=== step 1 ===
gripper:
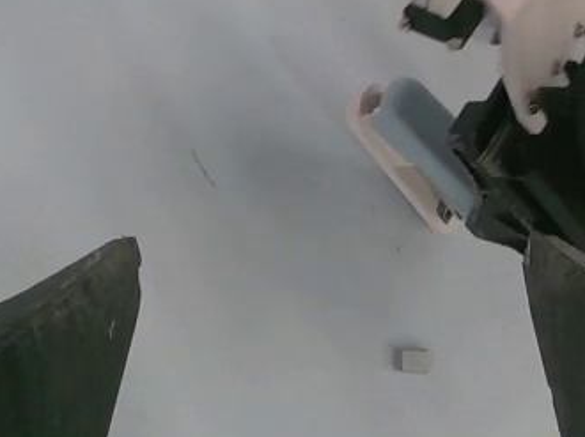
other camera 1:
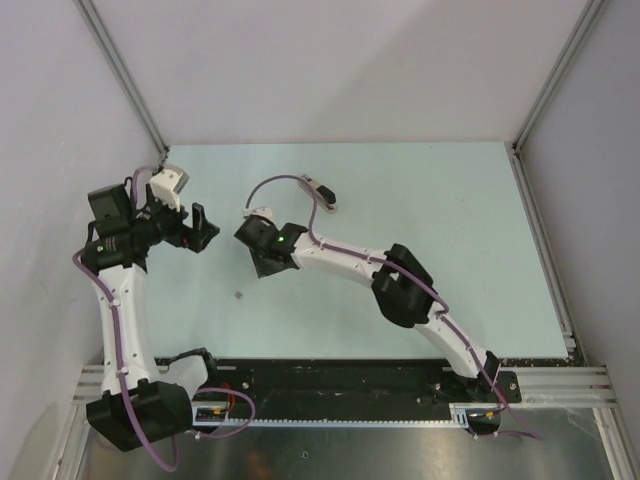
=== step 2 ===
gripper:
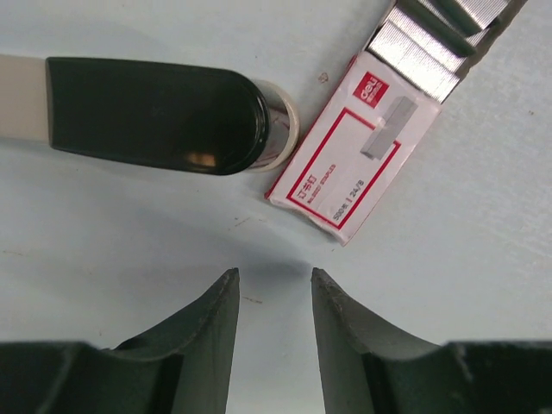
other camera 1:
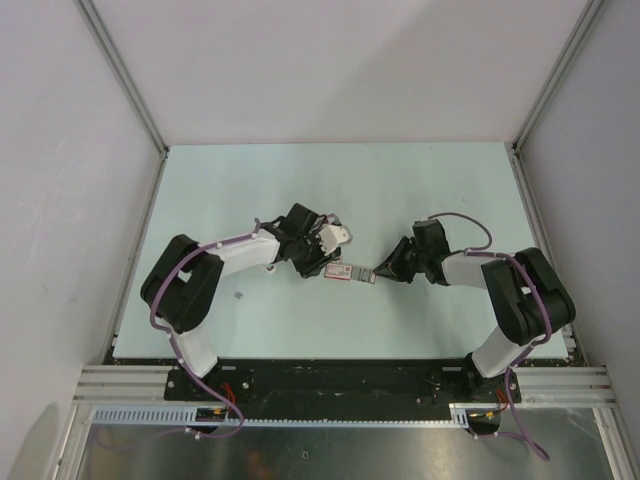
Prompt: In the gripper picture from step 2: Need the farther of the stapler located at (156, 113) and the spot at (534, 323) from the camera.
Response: The spot at (534, 323).

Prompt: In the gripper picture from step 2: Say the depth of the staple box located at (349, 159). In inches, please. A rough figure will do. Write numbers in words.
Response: Five inches.

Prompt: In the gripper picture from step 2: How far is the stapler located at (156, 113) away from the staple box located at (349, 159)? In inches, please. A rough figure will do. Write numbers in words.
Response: Three inches.

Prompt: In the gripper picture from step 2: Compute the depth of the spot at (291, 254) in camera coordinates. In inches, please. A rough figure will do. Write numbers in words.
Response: Six inches.

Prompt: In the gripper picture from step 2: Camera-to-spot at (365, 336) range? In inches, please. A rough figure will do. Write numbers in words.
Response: Three inches.

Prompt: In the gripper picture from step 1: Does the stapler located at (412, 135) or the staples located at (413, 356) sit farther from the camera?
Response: The staples.

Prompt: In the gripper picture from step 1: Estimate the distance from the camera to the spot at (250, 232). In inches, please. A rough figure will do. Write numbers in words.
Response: Sixteen inches.

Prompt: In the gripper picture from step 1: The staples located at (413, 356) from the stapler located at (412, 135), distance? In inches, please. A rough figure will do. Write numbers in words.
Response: Five inches.

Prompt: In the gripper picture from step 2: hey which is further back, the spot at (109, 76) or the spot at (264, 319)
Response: The spot at (264, 319).

